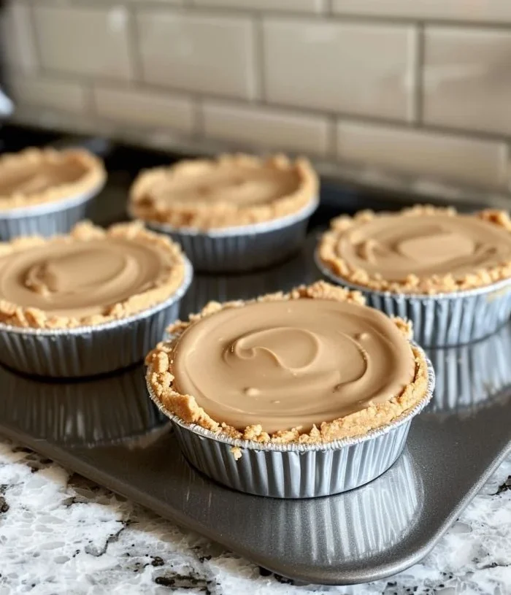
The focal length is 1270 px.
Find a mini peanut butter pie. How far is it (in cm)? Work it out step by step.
Position in the image: (288, 375)
Endpoints: (148, 382), (431, 373)
Span in pixels = √((431 − 148)² + (382 − 373)²) = 283 px
Physical span ≈ 12.4 cm
Distance from the camera = focal length × physical span ÷ span in pixels = 1270 × 12.4 ÷ 283 = 55.6 cm
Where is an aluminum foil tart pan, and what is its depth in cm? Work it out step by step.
Position in the image: (296, 458)
Endpoints: (189, 461), (401, 450)
Span in pixels = √((401 − 189)² + (461 − 450)²) = 212 px
Physical span ≈ 8.9 cm
Distance from the camera = focal length × physical span ÷ span in pixels = 1270 × 8.9 ÷ 212 = 53.3 cm
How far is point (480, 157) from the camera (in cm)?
76.2
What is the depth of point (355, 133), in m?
0.818
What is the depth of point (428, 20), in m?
0.744
